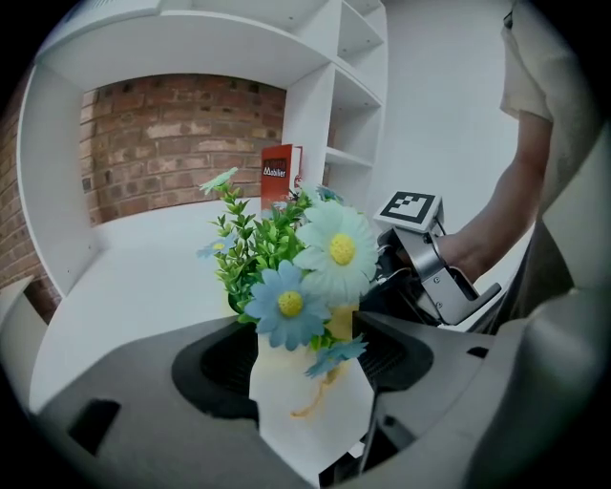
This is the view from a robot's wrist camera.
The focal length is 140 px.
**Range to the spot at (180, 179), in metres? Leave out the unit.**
0.383

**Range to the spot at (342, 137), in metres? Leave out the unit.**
0.563

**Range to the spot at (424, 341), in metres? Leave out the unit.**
0.038

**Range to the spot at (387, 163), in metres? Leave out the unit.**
0.494

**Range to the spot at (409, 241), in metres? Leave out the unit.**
0.117

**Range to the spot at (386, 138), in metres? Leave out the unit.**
0.456

